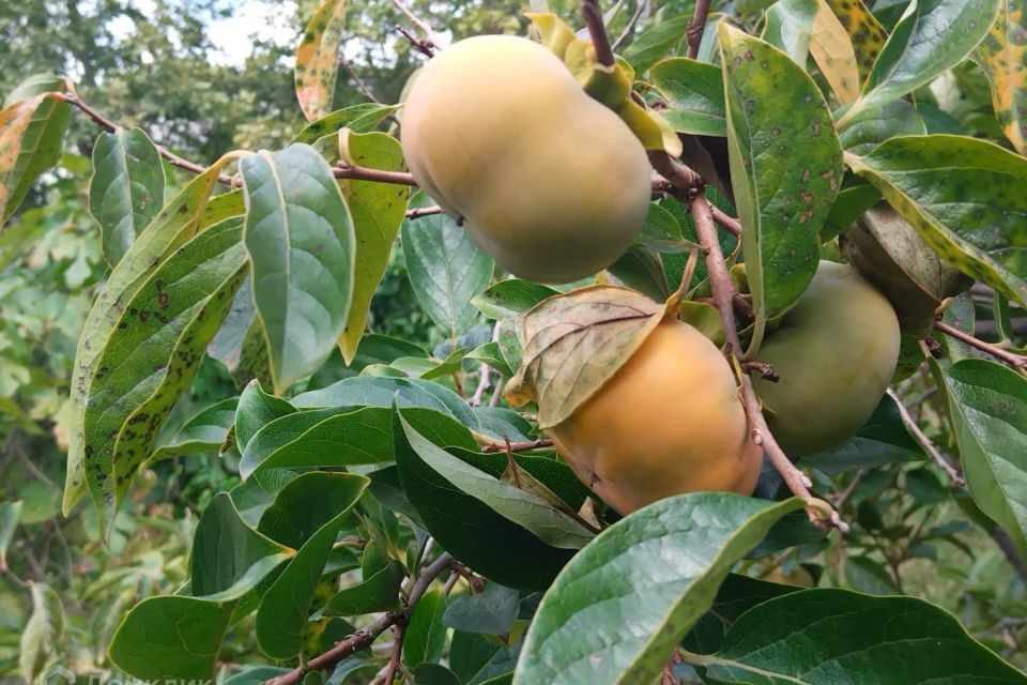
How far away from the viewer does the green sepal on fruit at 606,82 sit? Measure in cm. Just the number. 25.5
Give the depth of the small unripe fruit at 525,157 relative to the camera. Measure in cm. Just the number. 24.4
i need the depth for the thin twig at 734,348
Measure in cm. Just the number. 28.8
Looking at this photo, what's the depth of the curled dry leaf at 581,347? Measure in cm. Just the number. 27.8
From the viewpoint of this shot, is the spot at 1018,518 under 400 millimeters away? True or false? True.
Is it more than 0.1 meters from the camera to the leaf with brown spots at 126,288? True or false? True.
